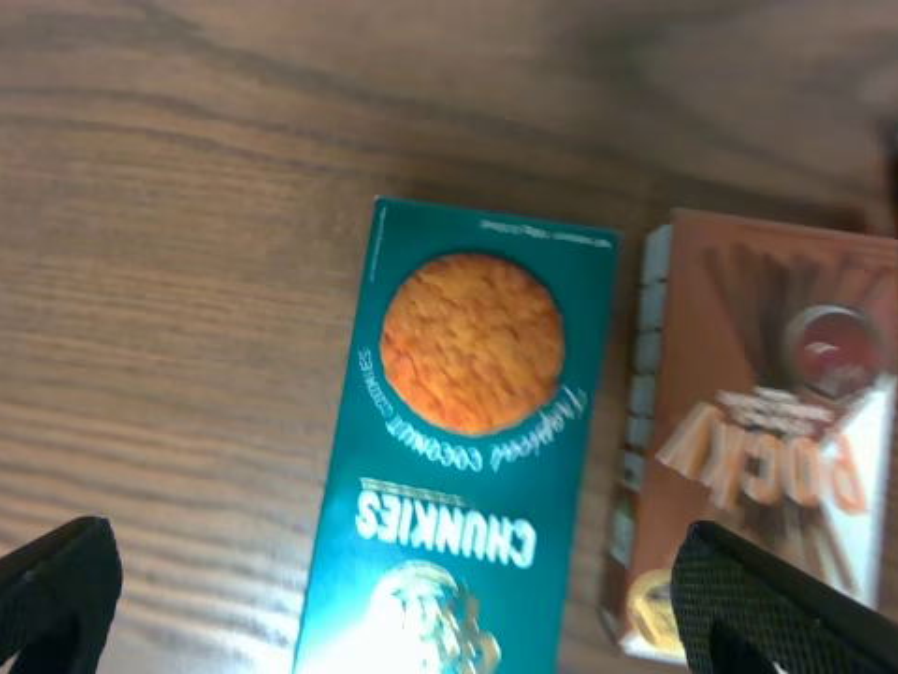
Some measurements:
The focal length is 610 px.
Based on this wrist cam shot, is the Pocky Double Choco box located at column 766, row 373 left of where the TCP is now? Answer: No.
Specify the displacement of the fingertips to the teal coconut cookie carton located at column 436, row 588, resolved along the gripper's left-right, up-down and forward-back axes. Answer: Right by 0.6 inches, down by 3.1 inches, forward by 2.4 inches.
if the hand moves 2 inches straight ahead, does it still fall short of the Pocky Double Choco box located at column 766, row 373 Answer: Yes.
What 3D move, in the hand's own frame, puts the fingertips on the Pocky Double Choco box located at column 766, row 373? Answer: Right by 4.9 inches, down by 1.0 inches, forward by 4.1 inches.
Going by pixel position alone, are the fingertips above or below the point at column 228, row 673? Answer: Above.
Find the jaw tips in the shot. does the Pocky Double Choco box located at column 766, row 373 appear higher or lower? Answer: Higher.
